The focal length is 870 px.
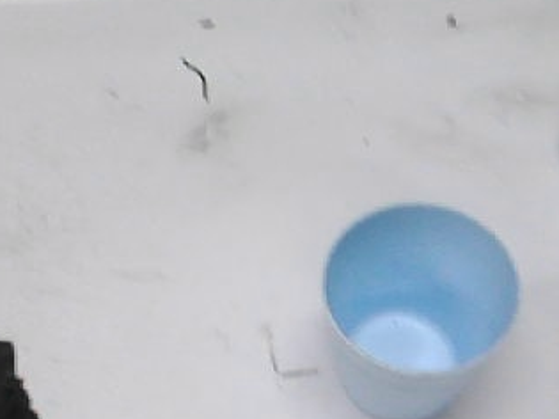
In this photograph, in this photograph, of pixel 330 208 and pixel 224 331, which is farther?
pixel 330 208

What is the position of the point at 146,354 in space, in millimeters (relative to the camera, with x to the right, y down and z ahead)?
(-61, 66, 403)

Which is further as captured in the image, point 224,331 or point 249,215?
point 249,215

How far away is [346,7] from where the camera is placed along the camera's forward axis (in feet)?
1.728

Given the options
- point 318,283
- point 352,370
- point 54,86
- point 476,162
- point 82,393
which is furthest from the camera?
point 54,86

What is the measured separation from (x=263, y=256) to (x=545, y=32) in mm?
224

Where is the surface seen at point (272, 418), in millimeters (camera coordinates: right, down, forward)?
(-3, 92, 385)

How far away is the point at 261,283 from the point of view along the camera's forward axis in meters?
0.423

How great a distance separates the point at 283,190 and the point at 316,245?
0.037 meters

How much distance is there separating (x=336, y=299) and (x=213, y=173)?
118 mm

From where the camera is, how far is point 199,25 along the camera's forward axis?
0.519 metres

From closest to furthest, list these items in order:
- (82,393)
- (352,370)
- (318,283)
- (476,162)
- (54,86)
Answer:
(352,370), (82,393), (318,283), (476,162), (54,86)

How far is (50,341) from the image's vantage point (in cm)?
40.7

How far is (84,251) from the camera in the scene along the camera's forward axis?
1.421 ft

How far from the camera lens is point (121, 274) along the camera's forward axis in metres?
0.426

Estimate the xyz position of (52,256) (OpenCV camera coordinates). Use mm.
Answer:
(-111, 23, 431)

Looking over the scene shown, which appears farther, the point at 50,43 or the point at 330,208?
the point at 50,43

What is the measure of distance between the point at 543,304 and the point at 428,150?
10.4cm

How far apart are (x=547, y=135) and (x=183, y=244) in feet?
0.671

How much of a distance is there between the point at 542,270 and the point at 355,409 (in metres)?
0.118

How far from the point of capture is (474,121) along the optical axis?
1.558 ft

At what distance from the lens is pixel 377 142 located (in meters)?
0.469

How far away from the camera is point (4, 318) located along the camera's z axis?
16.28 inches
